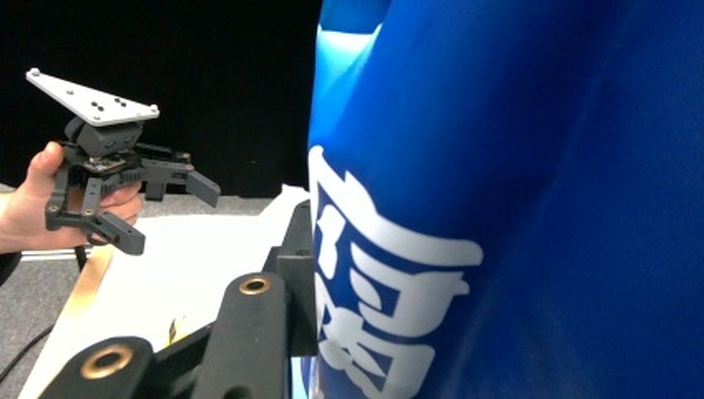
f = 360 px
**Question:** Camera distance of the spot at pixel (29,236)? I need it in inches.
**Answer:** 13.5 inches

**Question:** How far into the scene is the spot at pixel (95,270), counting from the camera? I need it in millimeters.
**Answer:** 424 millimeters

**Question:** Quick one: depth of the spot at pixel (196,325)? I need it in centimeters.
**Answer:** 33.3 centimeters

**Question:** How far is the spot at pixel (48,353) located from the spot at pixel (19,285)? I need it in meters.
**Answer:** 1.073 meters

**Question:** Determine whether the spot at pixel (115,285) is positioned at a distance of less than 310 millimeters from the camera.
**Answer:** no

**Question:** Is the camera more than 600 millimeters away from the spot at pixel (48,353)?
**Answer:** no

